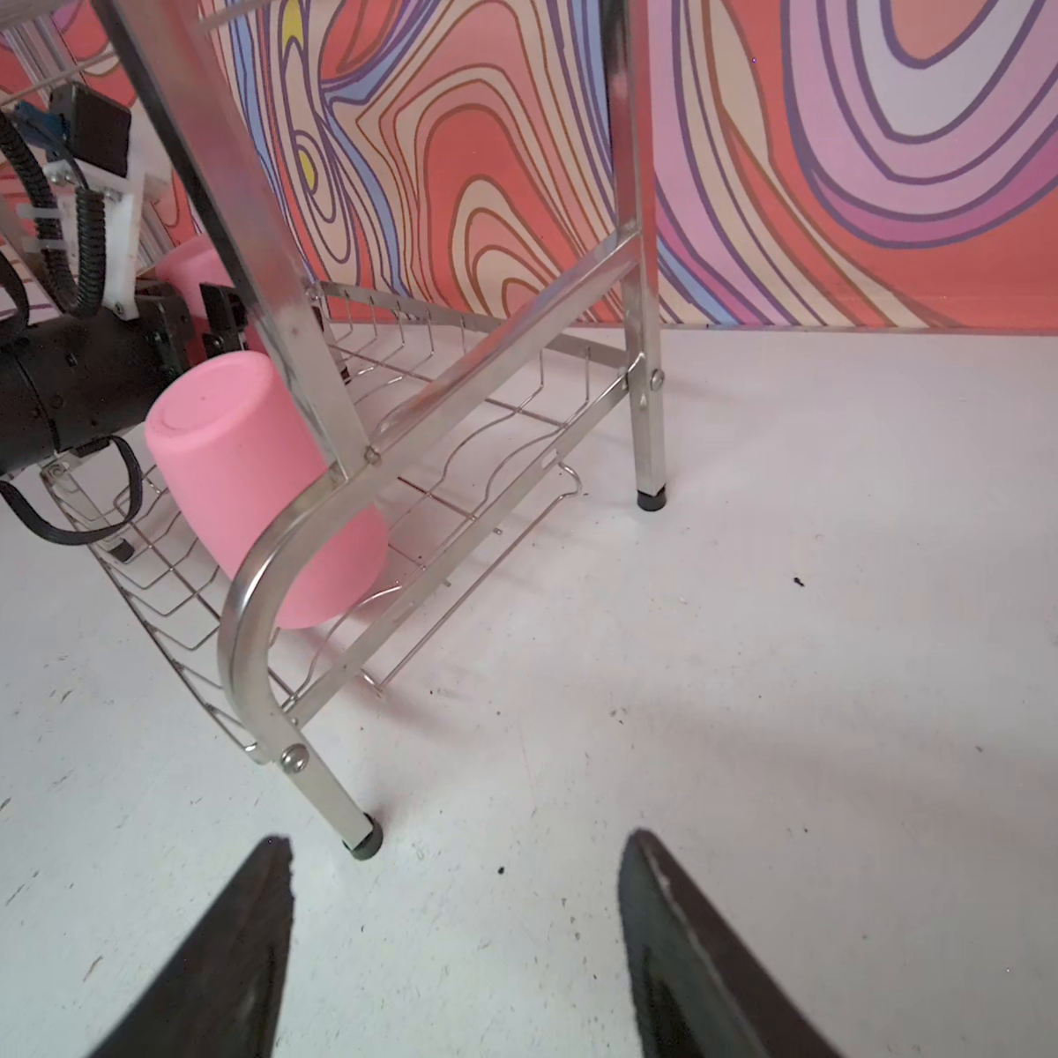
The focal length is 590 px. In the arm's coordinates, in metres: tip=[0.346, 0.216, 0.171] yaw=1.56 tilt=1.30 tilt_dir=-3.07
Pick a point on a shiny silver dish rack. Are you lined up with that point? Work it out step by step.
Shiny silver dish rack: pixel (447, 402)
Going straight down, the gripper lands at: (565, 1042)
Offset right in the image: about 0.002 m
Offset up in the image: about 0.138 m
Image right, in the arm's axes = (cos(yaw), sin(yaw)) = (cos(1.56), sin(1.56)) = (0.011, 1.000)
Image up, in the arm's axes = (-sin(yaw), cos(yaw)) = (-1.000, 0.011)
Move = offset right * image right + offset up * image up = 0.002 * (0.011, 1.000) + 0.138 * (-1.000, 0.011) = (-0.138, 0.004) m
New position = tip + move = (0.346, 0.216) + (-0.138, 0.004) = (0.208, 0.220) m
Length of the move = sqrt((-0.138)^2 + 0.004^2) = 0.138 m
Lined up (within 0.02 m)? 0.138 >= 0.02, so no
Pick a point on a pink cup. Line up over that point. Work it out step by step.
Pink cup: pixel (229, 438)
Going straight down, the gripper lands at: (565, 1042)
Offset right in the image: about -0.087 m
Offset up in the image: about 0.157 m
Image right, in the arm's axes = (cos(yaw), sin(yaw)) = (cos(1.56), sin(1.56)) = (0.011, 1.000)
Image up, in the arm's axes = (-sin(yaw), cos(yaw)) = (-1.000, 0.011)
Move = offset right * image right + offset up * image up = -0.087 * (0.011, 1.000) + 0.157 * (-1.000, 0.011) = (-0.158, -0.085) m
New position = tip + move = (0.346, 0.216) + (-0.158, -0.085) = (0.188, 0.131) m
Length of the move = sqrt((-0.158)^2 + (-0.085)^2) = 0.179 m
Lined up already (within 0.02 m)? 0.179 >= 0.02, so no
